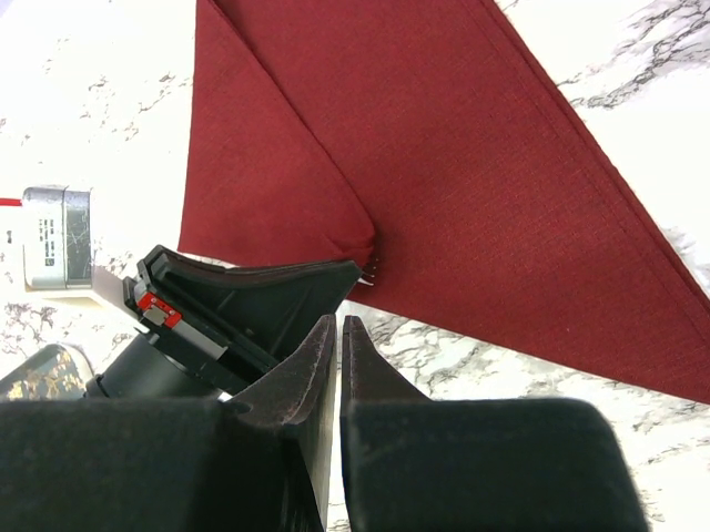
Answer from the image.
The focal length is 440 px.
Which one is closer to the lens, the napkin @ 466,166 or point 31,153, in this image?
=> The napkin @ 466,166 is closer to the camera.
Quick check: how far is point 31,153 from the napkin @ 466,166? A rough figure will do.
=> That's roughly 21 inches.
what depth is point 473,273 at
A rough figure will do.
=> Depth: 12 inches.
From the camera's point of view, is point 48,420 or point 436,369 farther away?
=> point 436,369
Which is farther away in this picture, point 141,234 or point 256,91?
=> Farther: point 141,234
